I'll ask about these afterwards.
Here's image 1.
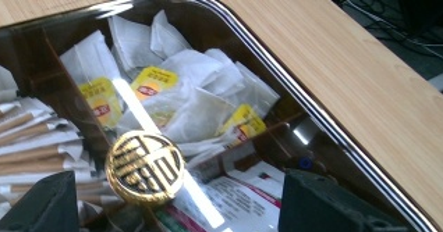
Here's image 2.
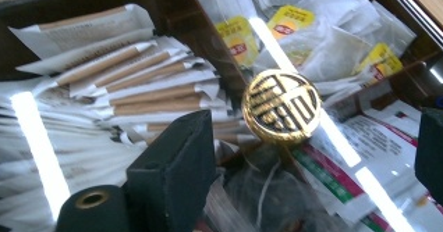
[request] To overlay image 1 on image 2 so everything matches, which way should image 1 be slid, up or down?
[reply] up
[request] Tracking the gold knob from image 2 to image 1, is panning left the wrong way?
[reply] no
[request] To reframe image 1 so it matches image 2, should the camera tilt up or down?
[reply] down
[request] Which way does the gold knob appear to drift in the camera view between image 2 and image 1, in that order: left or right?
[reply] left
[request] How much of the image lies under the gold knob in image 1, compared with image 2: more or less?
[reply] less
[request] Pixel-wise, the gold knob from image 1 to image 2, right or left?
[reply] right
